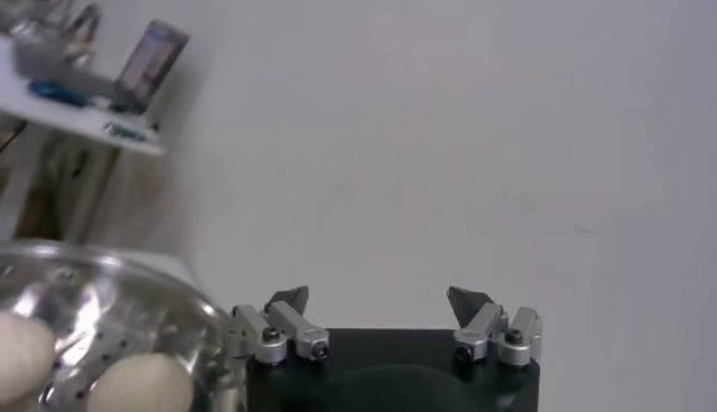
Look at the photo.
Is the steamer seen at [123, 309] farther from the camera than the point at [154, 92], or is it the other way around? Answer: point at [154, 92]
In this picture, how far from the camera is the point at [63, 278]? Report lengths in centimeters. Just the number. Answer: 35.5
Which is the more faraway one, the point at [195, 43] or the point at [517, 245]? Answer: point at [195, 43]
